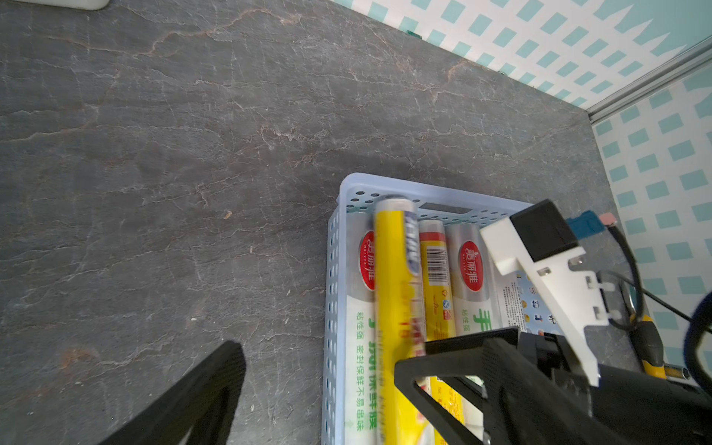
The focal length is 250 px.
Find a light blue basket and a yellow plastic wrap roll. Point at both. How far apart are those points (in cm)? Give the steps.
Light blue basket: at (451, 206), depth ≈ 26.6 cm
Yellow plastic wrap roll: at (399, 288), depth ≈ 20.2 cm
Offset in the image plane ≈ 9.2 cm
Depth offset = 26.6 - 20.2 = 6.4 cm
Total distance = sqrt(offset in the image plane^2 + depth offset^2) = sqrt(9.2^2 + 6.4^2) = 11.2 cm
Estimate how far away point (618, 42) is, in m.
0.474
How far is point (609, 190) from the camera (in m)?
0.527
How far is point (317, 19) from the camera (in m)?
0.362
